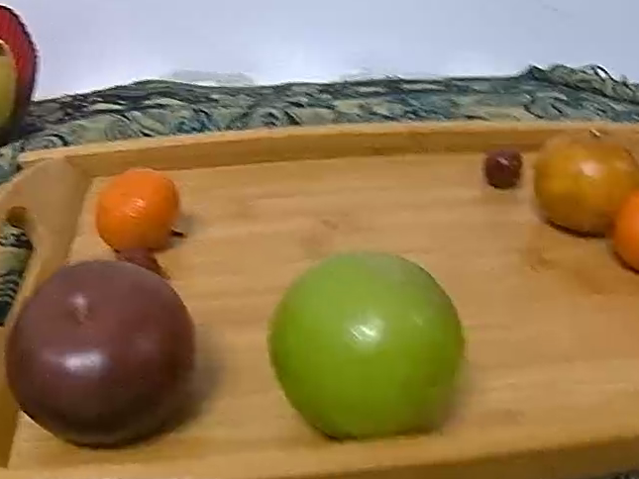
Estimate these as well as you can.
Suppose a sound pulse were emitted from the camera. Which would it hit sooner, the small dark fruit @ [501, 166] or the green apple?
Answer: The green apple.
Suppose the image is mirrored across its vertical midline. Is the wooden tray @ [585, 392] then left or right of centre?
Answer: Left.
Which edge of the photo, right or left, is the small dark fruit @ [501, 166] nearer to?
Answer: Right.
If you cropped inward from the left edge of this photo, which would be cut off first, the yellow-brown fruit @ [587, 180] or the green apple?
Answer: The green apple.
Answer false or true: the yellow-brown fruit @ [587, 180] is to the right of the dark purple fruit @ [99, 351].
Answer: True.
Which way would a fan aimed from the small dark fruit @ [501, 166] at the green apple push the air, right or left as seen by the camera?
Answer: Left.
